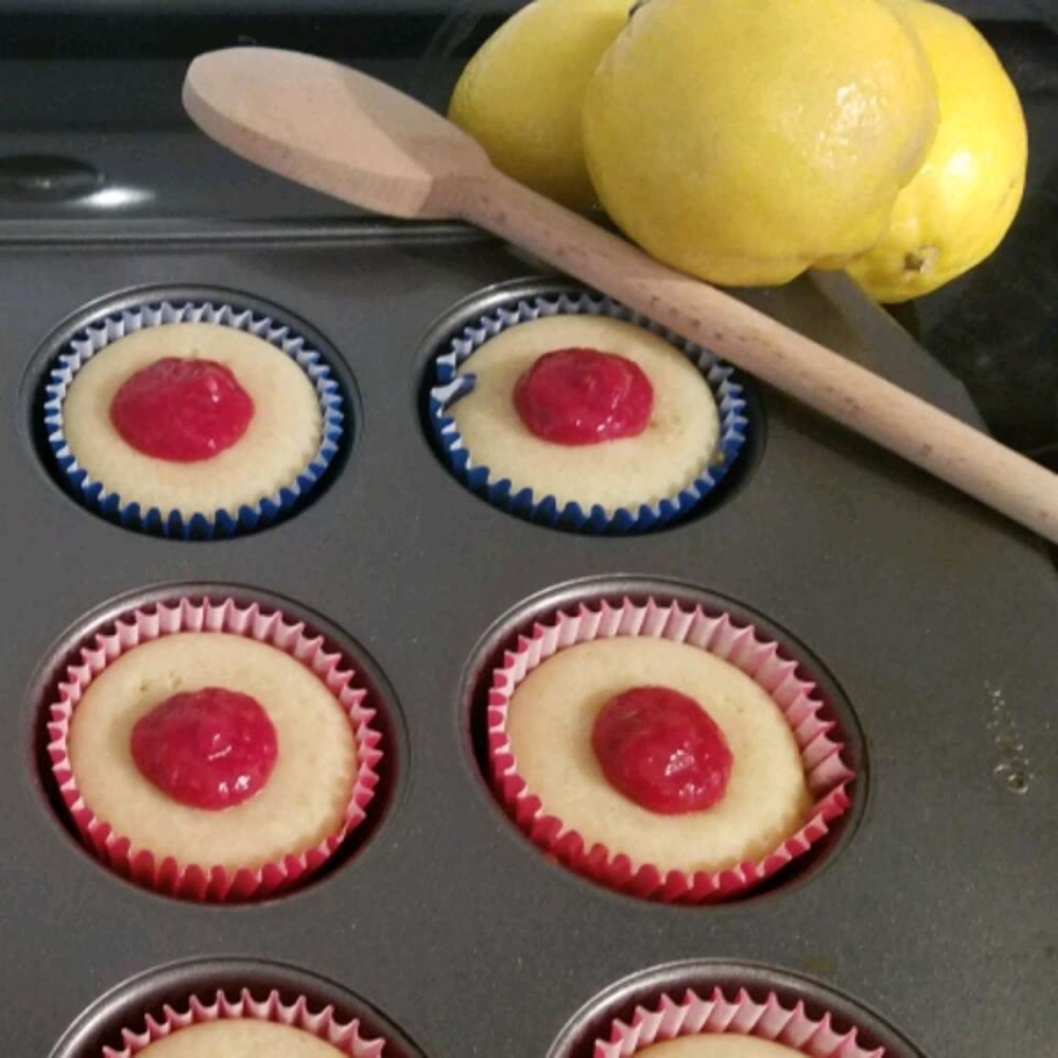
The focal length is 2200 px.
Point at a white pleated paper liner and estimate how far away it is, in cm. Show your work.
Position in the image: (549, 505)
Endpoints: (432, 392), (739, 448)
Size in pixels = √((739 − 432)² + (448 − 392)²) = 312 px
Physical size ≈ 6.4 cm
Distance = focal length × physical size / size in pixels = 2200 × 6.4 / 312 = 45.1 cm
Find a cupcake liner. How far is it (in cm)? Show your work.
Position in the image: (720, 646)
Endpoints: (491, 706), (850, 780)
Size in pixels = √((850 − 491)² + (780 − 706)²) = 367 px
Physical size ≈ 7.0 cm
Distance = focal length × physical size / size in pixels = 2200 × 7.0 / 367 = 42.0 cm
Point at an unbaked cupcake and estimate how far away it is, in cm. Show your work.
Position in the image: (662, 750)
Endpoints: (489, 693), (845, 810)
Size in pixels = √((845 − 489)² + (810 − 693)²) = 375 px
Physical size ≈ 7.0 cm
Distance = focal length × physical size / size in pixels = 2200 × 7.0 / 375 = 41.1 cm
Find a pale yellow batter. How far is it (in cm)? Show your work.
Position in the image: (618, 817)
Endpoints: (512, 697), (804, 813)
Size in pixels = √((804 − 512)² + (813 − 697)²) = 314 px
Physical size ≈ 5.9 cm
Distance = focal length × physical size / size in pixels = 2200 × 5.9 / 314 = 41.3 cm
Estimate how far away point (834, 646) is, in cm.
42.6
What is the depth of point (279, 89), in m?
0.468
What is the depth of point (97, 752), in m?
0.395
